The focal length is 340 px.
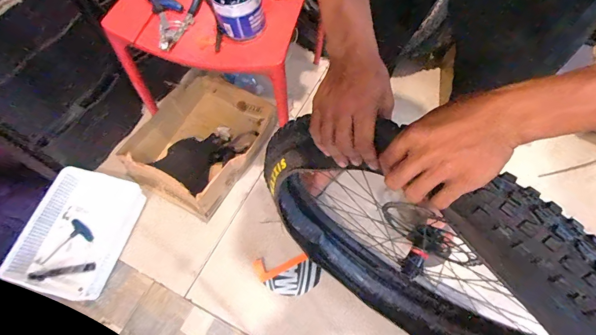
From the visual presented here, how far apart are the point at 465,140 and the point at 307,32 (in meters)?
1.03

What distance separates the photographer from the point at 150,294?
2.984 ft

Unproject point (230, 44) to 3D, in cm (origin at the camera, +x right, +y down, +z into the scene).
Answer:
(-14.8, -26.9, 73.2)

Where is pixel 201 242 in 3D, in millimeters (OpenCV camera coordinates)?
(-279, 218, 976)

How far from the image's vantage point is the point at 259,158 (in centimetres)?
108.9

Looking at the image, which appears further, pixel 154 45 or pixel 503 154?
pixel 154 45

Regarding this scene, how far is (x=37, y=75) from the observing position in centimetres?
79.4

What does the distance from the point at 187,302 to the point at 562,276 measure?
33.22 inches

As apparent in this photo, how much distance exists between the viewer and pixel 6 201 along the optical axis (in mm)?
869

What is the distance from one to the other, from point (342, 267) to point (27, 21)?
3.003 ft

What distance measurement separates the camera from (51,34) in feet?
2.51

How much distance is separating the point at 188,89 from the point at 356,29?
0.84 metres

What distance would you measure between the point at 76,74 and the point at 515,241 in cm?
101.7

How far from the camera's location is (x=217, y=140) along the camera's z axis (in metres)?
1.07

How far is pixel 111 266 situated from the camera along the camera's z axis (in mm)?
916

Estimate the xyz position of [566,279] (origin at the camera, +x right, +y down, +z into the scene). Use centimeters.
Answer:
(24.4, 10.1, 30.5)

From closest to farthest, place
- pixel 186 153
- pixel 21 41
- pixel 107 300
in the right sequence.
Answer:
pixel 21 41 → pixel 107 300 → pixel 186 153

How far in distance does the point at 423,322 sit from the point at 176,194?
0.75 m

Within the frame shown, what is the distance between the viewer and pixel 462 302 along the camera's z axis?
2.489 feet

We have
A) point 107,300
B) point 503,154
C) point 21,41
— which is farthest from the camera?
point 107,300

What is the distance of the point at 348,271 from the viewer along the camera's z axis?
0.90m

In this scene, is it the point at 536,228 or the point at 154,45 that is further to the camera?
the point at 154,45

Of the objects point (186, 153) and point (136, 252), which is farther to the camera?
point (186, 153)
